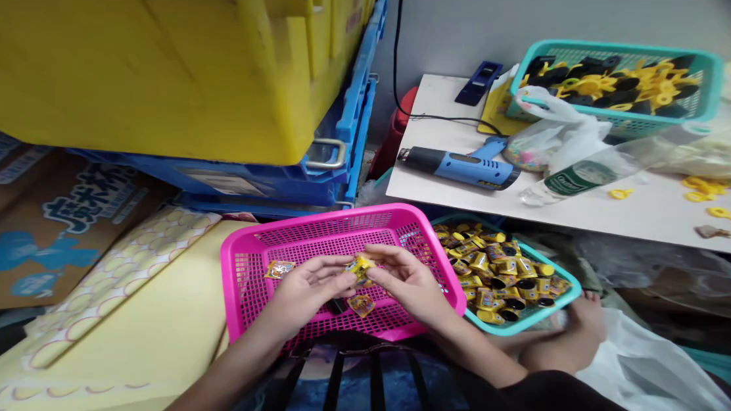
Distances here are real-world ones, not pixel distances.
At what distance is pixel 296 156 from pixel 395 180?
0.328 metres

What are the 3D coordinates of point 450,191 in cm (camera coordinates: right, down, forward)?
(19.2, -4.1, 50.4)

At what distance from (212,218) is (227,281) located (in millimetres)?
228

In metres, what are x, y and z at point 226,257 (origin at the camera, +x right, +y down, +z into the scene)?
(-0.221, 0.109, 0.300)

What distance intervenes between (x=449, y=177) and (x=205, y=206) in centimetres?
58.5

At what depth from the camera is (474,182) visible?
481mm

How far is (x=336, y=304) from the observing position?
357 millimetres

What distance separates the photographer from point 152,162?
27.5 cm

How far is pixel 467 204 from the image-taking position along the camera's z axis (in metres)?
0.491

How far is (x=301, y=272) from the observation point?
220 mm

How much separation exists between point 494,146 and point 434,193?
0.204 m

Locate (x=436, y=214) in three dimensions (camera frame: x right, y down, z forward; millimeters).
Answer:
(210, 39, 646)

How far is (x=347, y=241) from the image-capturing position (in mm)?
425

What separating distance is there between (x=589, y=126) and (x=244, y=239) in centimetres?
72.3

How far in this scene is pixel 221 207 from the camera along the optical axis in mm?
458

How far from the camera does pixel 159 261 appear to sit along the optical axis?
0.352 metres

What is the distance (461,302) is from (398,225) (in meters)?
0.198

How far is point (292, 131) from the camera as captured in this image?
19.2cm
